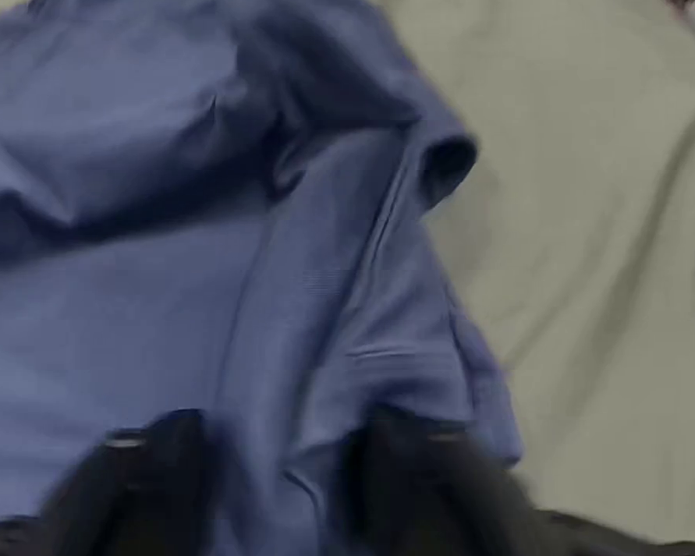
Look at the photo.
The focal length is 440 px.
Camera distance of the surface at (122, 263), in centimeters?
From where the picture was taken, the surface at (122, 263) is about 18.9 cm away.
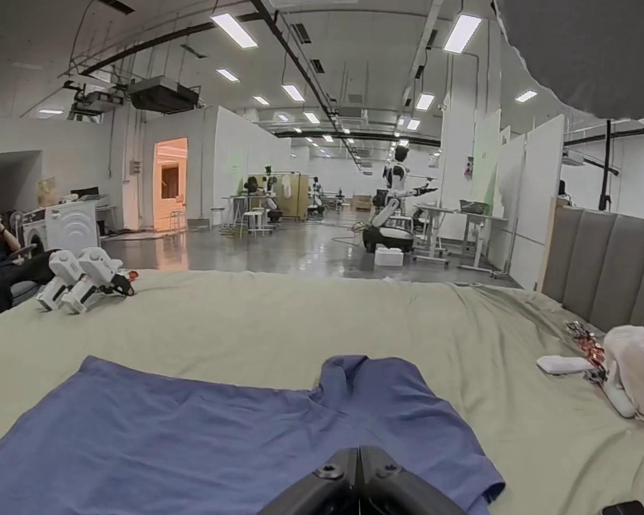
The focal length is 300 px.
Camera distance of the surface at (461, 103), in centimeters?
From where the picture was taken, the surface at (461, 103) is about 505.6 cm away.
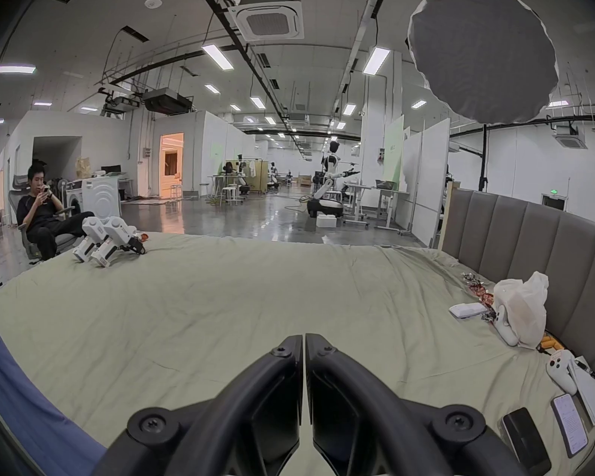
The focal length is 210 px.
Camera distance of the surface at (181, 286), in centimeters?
From where the picture was taken, the surface at (181, 286) is about 54.5 cm away.
